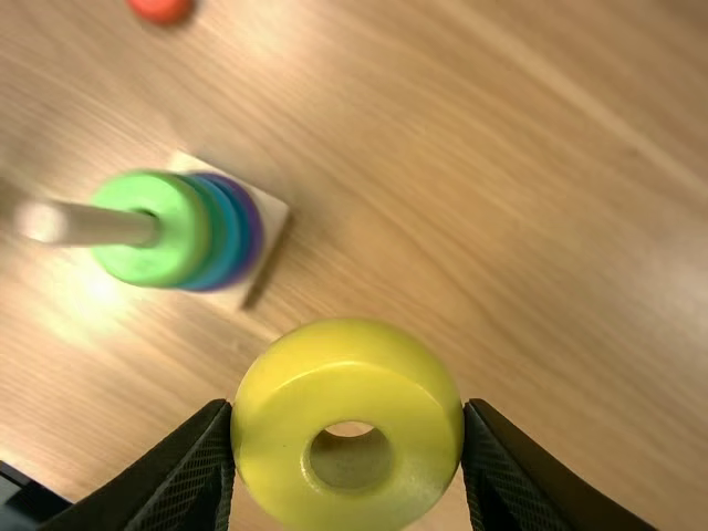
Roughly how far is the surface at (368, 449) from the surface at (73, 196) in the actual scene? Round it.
Approx. 0.30 m

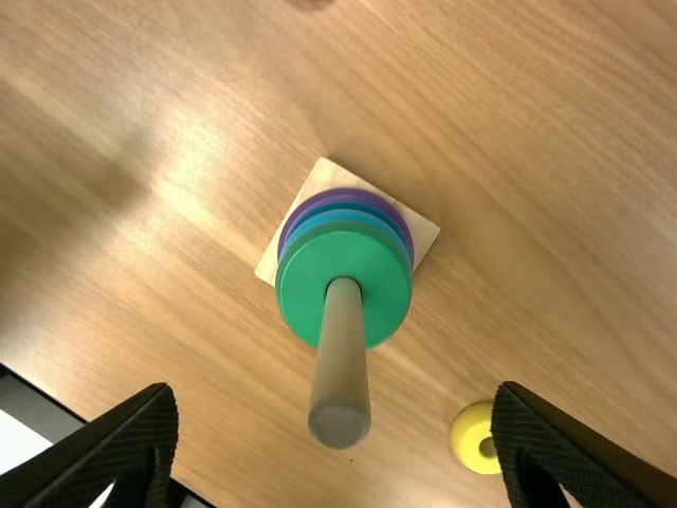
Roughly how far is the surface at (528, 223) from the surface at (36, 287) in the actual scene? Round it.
Approx. 0.33 m

